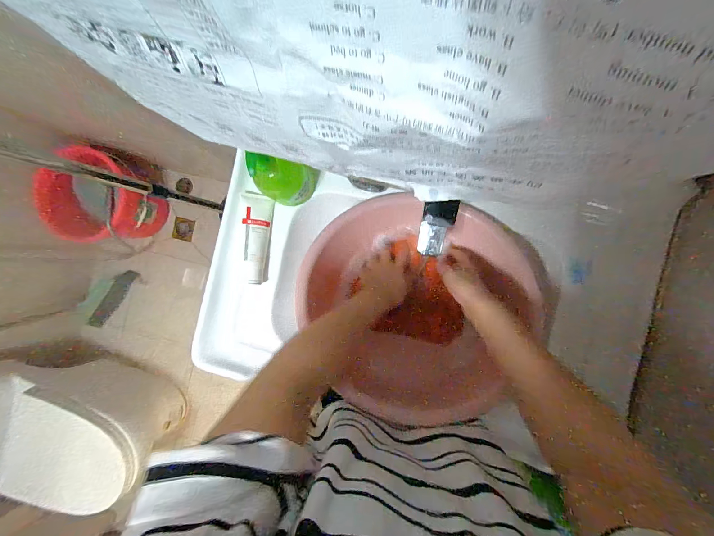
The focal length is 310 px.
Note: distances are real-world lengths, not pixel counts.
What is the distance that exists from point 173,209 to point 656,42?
6.127 ft

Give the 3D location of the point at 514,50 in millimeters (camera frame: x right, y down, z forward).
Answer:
(47, -65, 92)

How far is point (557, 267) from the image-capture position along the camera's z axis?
0.531 m

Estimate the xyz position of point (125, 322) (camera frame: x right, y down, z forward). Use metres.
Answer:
(-1.243, 0.294, 1.649)

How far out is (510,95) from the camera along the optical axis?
0.337 ft

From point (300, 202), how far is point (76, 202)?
119.1 centimetres

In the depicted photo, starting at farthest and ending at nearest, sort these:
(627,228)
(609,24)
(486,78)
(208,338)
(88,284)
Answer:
1. (88,284)
2. (208,338)
3. (627,228)
4. (486,78)
5. (609,24)

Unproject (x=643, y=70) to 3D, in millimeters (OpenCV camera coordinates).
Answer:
(73, -51, 79)

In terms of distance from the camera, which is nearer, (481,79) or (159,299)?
(481,79)

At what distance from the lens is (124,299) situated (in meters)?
1.620

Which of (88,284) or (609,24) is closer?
(609,24)

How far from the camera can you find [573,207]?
1.641 ft

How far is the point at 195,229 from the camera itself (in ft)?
5.707

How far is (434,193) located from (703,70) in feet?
0.579

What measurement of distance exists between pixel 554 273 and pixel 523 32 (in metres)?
0.544

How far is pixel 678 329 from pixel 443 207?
38.6cm

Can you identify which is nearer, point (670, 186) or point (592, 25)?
point (592, 25)

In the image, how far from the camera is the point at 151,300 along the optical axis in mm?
1720

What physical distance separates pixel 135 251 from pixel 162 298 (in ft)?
1.116

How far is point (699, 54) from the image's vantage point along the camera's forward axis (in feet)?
0.233

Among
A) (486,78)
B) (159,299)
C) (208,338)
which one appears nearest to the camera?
(486,78)

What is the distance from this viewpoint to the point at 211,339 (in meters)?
0.554

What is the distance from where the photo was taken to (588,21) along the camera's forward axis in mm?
78
